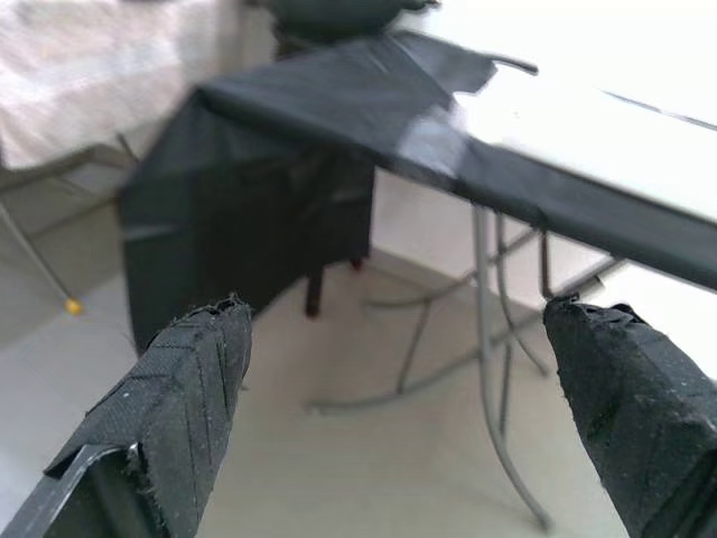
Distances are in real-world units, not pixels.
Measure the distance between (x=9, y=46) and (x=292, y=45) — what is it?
1.566ft

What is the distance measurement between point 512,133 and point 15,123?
0.674 m

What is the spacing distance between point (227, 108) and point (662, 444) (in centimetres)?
43.6

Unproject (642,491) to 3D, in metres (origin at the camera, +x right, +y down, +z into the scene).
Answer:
(0.044, 0.035, 0.071)

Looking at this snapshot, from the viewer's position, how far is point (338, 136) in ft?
1.320

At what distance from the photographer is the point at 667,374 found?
7.0 centimetres

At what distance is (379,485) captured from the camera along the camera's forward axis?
894mm

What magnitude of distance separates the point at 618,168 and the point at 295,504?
75.9 cm

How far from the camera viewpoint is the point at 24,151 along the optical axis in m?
0.661

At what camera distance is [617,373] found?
76 mm

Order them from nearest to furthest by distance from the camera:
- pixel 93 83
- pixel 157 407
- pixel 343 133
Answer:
1. pixel 157 407
2. pixel 343 133
3. pixel 93 83

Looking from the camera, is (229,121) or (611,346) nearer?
(611,346)

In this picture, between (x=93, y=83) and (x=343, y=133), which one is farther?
(x=93, y=83)

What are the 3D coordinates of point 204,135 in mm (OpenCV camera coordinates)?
(-155, -130, 443)

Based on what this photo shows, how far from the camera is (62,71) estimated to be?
26.47 inches

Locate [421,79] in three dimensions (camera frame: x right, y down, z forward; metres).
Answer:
(0.085, -0.266, 0.639)

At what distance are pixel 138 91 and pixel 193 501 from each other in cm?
90.9

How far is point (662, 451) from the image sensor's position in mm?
66

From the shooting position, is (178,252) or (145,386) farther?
(178,252)

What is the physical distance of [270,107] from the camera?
16.66 inches

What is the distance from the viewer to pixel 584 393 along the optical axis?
3.44 inches

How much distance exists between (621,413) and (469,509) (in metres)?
0.950

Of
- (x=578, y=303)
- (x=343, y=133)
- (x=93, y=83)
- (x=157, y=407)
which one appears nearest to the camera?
(x=157, y=407)
